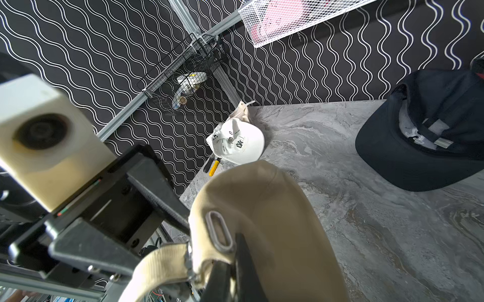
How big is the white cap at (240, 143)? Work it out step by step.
Physical span ~ 23.8 cm
Endpoints: (213, 131), (261, 152)
Span in the image = sqrt((261 - 213)**2 + (152 - 131)**2) = 52 px
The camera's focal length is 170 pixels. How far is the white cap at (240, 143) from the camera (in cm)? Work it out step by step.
Distance from the camera = focal length * physical span / span in the image = 170 * 23.8 / 52 = 77.8 cm
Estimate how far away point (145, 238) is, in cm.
14.8
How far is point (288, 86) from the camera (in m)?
0.736
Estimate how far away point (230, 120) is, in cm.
77.4
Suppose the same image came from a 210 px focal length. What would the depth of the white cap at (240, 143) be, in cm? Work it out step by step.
Distance from the camera = focal length * physical span / span in the image = 210 * 23.8 / 52 = 96.1 cm
